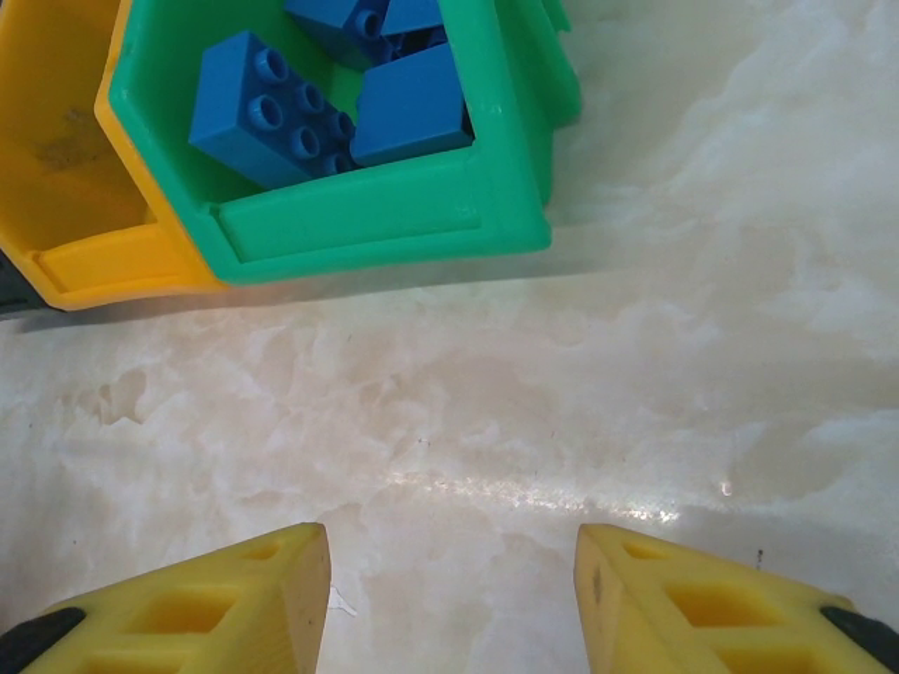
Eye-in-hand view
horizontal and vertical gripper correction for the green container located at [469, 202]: Right 0.2 inches, up 1.7 inches.
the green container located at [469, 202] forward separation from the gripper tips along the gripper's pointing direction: 2.8 inches.
